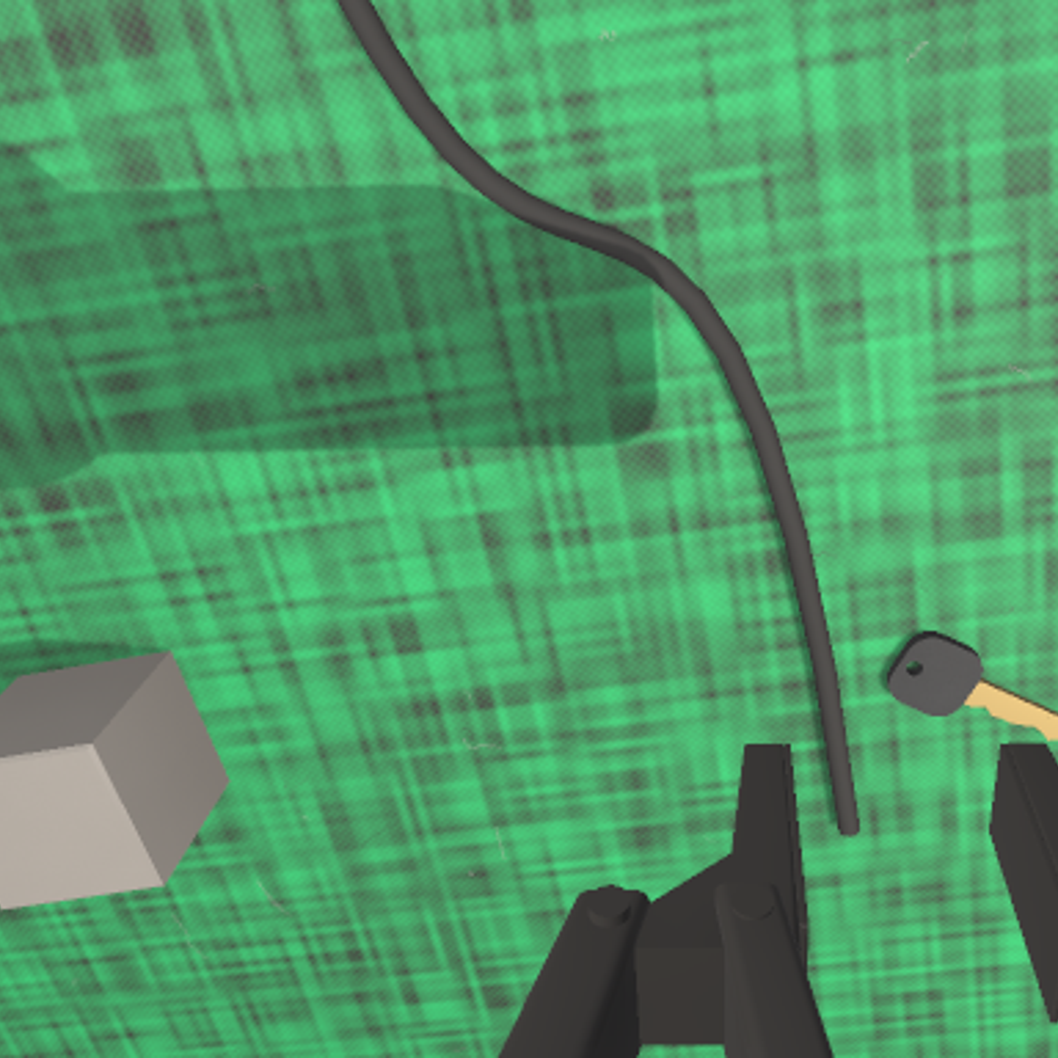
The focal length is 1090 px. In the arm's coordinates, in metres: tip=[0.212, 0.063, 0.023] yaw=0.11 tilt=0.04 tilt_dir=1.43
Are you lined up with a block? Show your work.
Block: at (95, 781)
Going straight down, the gripper lands at: (815, 481)
Offset right in the image ≈ -0.154 m
Offset up in the image ≈ -0.050 m
Image right, in the arm's axes = (cos(yaw), sin(yaw)) = (cos(0.11), sin(0.11)) = (0.994, 0.110)
Image up, in the arm's axes = (-sin(yaw), cos(yaw)) = (-0.110, 0.994)
Move = offset right × image right + offset up × image up = -0.154 × (0.994, 0.110) + (-0.050) × (-0.110, 0.994) = (-0.148, -0.067) m
New position = tip + move = (0.212, 0.063) + (-0.148, -0.067) = (0.064, -0.004) m
Distance to move = √((-0.148)² + (-0.067)²) = 0.162 m
Lined up (within 0.02 m)? 0.162 ≥ 0.02, so no
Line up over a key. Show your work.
Key: at (960, 684)
Going straight down, the gripper lands at: (815, 481)
Offset right in the image ≈ 0.036 m
Offset up in the image ≈ -0.051 m
Image right, in the arm's axes = (cos(yaw), sin(yaw)) = (cos(0.11), sin(0.11)) = (0.994, 0.110)
Image up, in the arm's axes = (-sin(yaw), cos(yaw)) = (-0.110, 0.994)
Move = offset right × image right + offset up × image up = 0.036 × (0.994, 0.110) + (-0.051) × (-0.110, 0.994) = (0.041, -0.047) m
New position = tip + move = (0.212, 0.063) + (0.041, -0.047) = (0.253, 0.016) m
Distance to move = √(0.041² + (-0.047)²) = 0.062 m
Lined up to begin with (within 0.02 m)? 0.062 ≥ 0.02, so no
